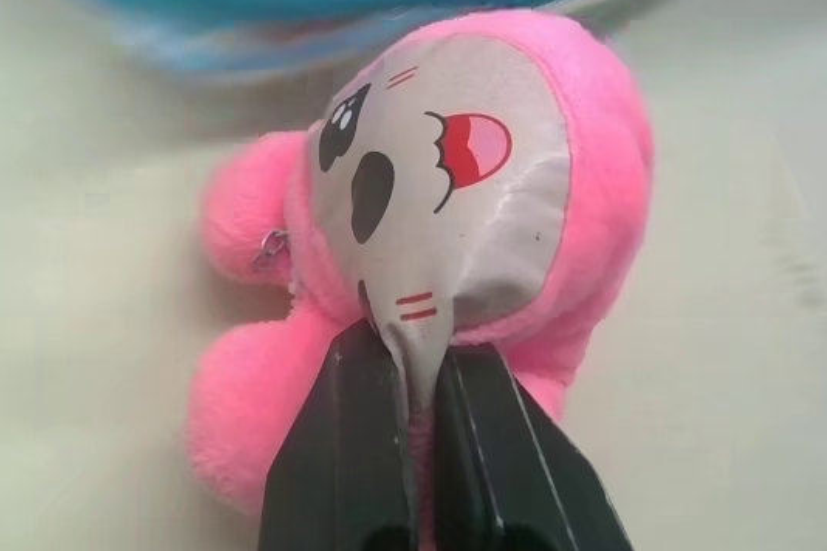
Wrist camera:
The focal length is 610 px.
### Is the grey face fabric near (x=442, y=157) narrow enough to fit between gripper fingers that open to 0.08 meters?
yep

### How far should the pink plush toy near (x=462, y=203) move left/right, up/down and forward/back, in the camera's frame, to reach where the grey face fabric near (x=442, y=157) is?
left 0.002 meters, up 0.007 meters and forward 0.005 meters

